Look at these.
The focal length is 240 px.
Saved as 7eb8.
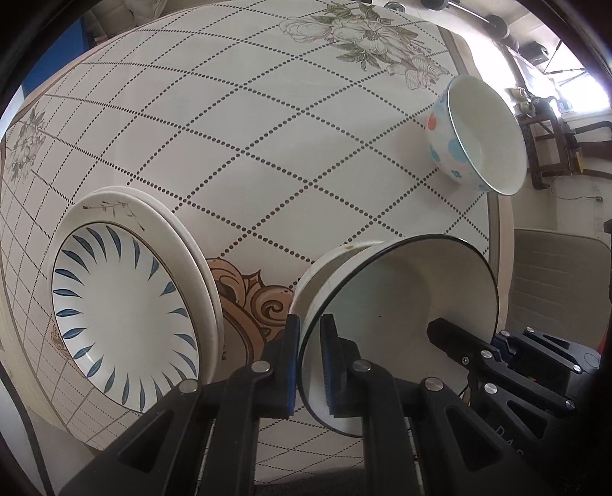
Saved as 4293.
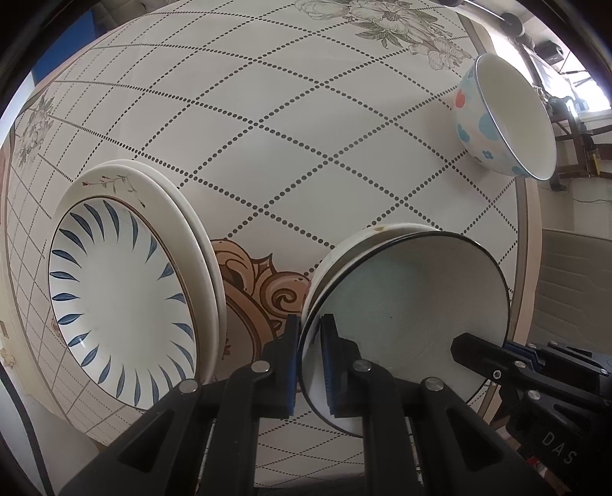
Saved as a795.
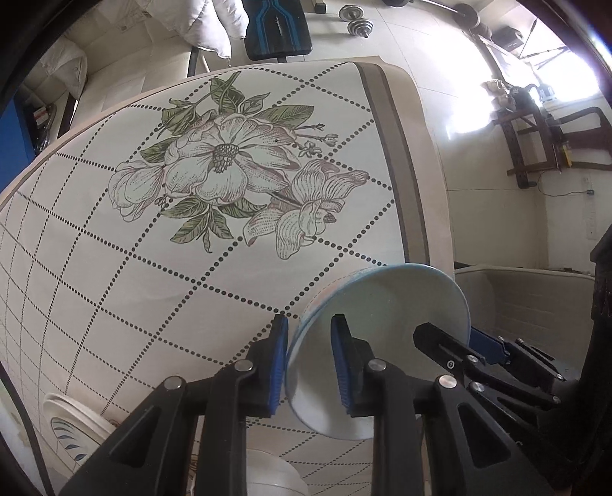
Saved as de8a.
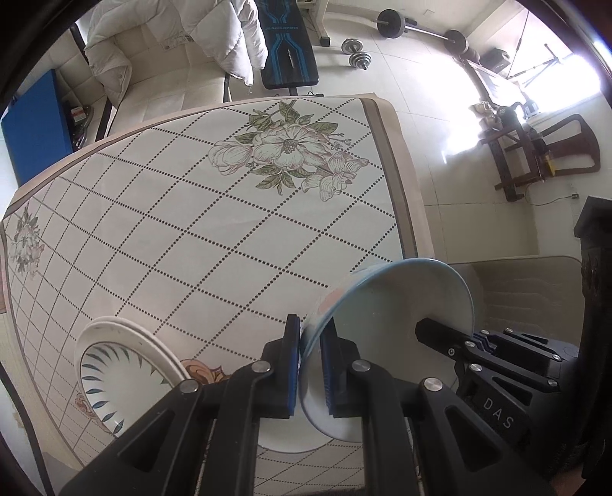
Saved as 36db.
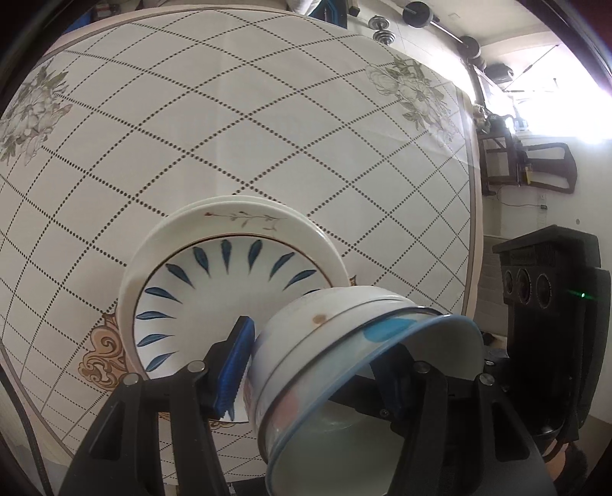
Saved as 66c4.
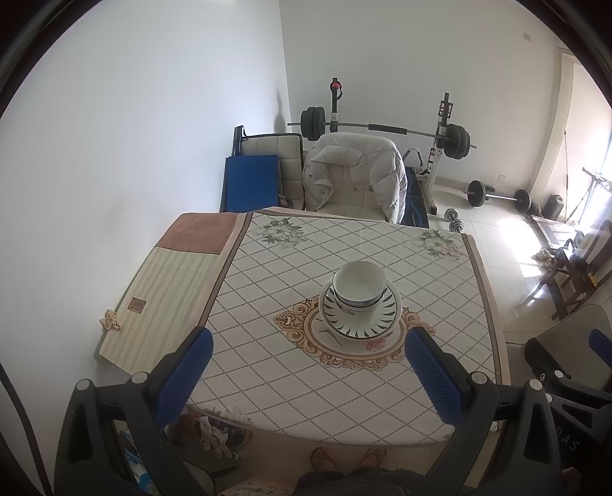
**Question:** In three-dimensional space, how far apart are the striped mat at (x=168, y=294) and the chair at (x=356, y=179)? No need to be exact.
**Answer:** 1048 millimetres

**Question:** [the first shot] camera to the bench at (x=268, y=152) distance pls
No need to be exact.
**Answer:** 173 millimetres

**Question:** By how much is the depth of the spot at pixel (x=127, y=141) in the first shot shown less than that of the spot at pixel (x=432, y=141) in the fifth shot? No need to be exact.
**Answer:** 102 millimetres

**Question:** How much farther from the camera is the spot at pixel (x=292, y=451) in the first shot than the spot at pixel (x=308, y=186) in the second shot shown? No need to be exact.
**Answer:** 64 millimetres

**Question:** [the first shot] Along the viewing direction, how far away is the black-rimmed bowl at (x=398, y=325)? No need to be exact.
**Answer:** 142 millimetres

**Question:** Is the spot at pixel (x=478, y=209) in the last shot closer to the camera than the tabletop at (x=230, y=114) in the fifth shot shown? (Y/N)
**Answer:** N

